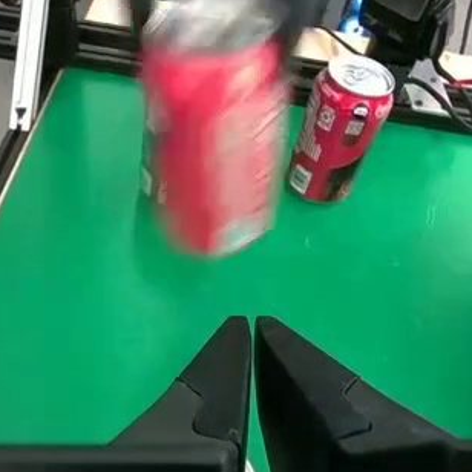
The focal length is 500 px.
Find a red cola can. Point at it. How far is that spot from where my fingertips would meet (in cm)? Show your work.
Where the fingertips would meet: pixel (262, 341), depth ≈ 10.9 cm
Red cola can: pixel (350, 101), depth ≈ 38.0 cm
Ahead = object depth - fingertip depth = 38.0 - 10.9 = 27.1 cm
Right of the fingertips ≈ 9.4 cm
Down from the fingertips ≈ -13.6 cm
Distance = √(ahead² + right² + down²) = √(27.1² + 9.4² + (-13.6)²) = 31.7 cm
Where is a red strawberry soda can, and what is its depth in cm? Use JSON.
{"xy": [213, 78], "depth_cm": 19.5}
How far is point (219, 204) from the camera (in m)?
0.237
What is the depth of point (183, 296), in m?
0.389
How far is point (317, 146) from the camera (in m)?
0.418
